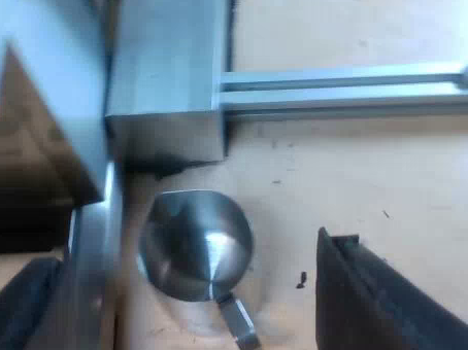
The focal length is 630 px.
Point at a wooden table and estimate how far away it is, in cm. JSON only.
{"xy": [377, 196], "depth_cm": 46.8}
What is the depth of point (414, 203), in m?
0.462
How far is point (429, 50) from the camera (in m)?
0.519
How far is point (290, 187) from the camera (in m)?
0.482
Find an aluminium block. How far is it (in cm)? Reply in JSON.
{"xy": [166, 31], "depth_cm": 47.2}
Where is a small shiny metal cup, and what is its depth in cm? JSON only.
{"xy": [197, 239], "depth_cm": 42.6}
